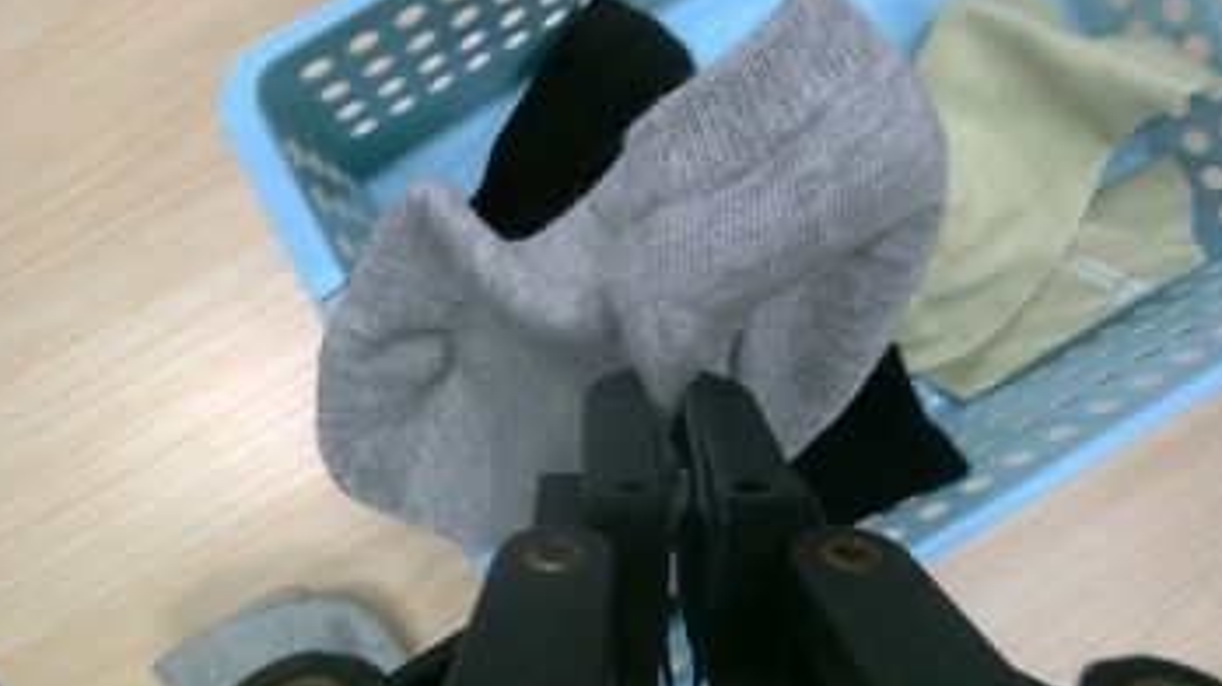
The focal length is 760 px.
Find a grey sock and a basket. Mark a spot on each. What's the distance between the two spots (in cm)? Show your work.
Grey sock: at (295, 621), depth ≈ 26.3 cm
Basket: at (369, 99), depth ≈ 24.3 cm
Gap in the image plane ≈ 17.6 cm
Depth gap = 26.3 − 24.3 = 2.0 cm
Total distance = √(gap in the image plane² + depth gap²) = √(17.6² + 2.0²) = 17.7 cm
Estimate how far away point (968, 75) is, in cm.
27.3
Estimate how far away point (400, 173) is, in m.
0.278
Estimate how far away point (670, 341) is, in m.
0.112
